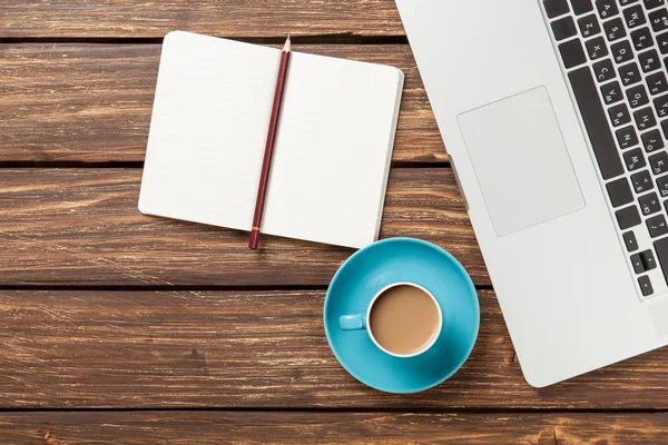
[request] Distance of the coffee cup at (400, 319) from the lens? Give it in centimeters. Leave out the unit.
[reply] 84.8
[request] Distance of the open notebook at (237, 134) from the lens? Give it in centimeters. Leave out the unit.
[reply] 88.1
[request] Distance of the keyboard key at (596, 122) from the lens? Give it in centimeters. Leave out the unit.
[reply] 83.8
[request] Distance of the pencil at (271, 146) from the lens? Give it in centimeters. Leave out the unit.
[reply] 87.4
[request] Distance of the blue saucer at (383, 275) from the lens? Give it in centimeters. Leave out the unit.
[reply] 87.3
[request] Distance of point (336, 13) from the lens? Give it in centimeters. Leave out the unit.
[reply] 89.3
